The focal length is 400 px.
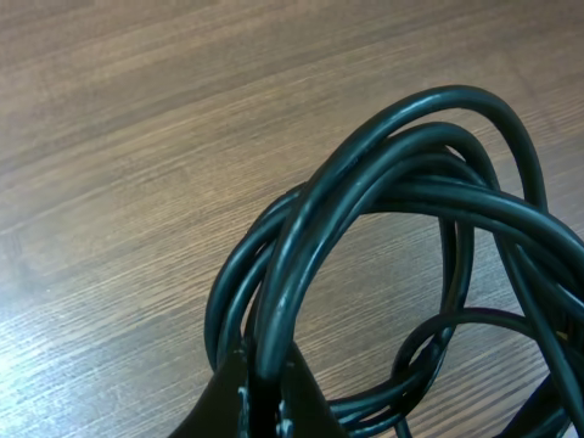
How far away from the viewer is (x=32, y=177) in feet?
0.963

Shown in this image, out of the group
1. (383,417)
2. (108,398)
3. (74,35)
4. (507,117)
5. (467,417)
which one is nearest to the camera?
(507,117)

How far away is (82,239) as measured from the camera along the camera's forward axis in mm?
283

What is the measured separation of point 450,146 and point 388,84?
0.261 meters

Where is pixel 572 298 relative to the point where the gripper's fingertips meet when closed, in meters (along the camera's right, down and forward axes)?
(0.084, -0.012, 0.018)

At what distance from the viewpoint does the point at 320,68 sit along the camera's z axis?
350mm

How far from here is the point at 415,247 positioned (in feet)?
1.008

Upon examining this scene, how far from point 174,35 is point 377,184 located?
12.65 inches

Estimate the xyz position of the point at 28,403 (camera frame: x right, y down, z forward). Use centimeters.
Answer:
(-17.4, 12.2, 24.7)

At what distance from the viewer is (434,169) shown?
4.37 inches

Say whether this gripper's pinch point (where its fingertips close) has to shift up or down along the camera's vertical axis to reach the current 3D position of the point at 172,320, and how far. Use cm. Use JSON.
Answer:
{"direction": "down", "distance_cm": 3.7}

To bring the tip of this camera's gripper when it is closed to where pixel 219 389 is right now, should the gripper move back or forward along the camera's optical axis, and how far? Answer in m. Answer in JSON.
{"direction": "back", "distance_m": 0.029}

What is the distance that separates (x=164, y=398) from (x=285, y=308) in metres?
0.219

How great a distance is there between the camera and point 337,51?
0.357m

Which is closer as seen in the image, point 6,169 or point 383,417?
point 383,417

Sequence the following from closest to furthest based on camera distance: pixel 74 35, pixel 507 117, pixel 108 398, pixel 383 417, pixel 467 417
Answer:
pixel 507 117 < pixel 383 417 < pixel 108 398 < pixel 467 417 < pixel 74 35

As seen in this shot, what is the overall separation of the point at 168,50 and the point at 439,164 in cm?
30.6

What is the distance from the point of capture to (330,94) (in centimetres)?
34.3

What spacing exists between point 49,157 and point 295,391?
0.312 meters

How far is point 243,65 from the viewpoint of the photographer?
344 millimetres

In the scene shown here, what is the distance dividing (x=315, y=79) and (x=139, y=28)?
165 mm

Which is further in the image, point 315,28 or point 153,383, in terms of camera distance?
point 315,28

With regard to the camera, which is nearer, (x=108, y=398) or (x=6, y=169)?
(x=108, y=398)

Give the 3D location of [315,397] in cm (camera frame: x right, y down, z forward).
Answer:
(0.4, 3.0, 6.6)

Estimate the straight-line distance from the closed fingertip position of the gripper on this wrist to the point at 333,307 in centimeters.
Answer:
19.8

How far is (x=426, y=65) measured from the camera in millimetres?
362

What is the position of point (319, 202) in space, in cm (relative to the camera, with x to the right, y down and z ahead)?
(0.6, -0.4, 8.9)
